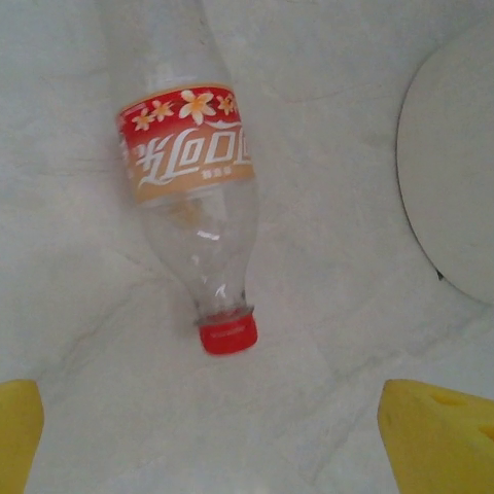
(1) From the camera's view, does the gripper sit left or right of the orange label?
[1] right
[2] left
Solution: [1] right
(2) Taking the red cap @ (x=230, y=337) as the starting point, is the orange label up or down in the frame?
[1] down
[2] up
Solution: [2] up
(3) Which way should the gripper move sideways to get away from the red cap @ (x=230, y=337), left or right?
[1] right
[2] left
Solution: [2] left
